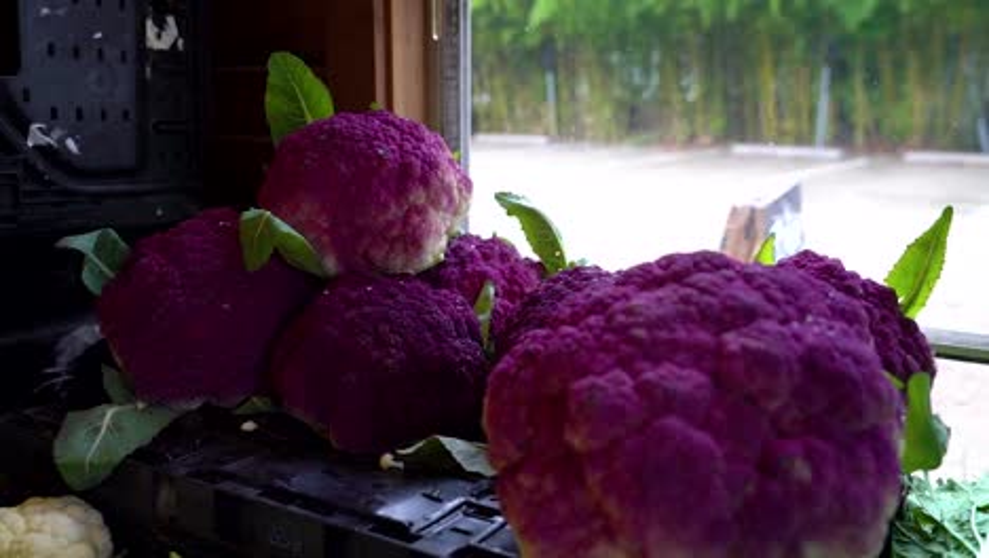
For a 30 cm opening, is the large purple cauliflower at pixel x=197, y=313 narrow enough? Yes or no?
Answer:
yes
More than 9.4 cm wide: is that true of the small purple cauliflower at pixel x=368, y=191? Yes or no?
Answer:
yes
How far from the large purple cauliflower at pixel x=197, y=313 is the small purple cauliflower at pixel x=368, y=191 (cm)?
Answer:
17 cm
